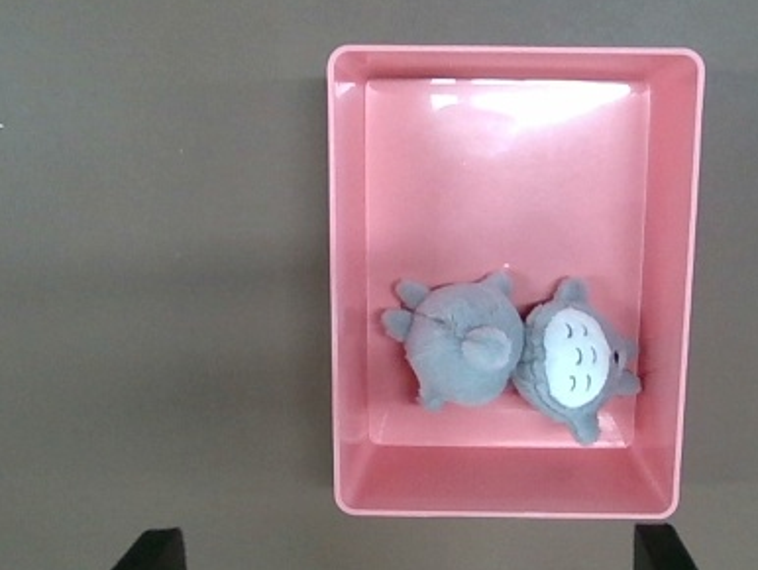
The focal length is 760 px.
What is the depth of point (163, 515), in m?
0.65
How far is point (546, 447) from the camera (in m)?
0.63
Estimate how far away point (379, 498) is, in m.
0.55
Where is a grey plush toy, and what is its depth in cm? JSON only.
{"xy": [576, 358], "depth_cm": 54.0}
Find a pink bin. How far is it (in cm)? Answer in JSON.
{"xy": [541, 162], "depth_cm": 59.0}
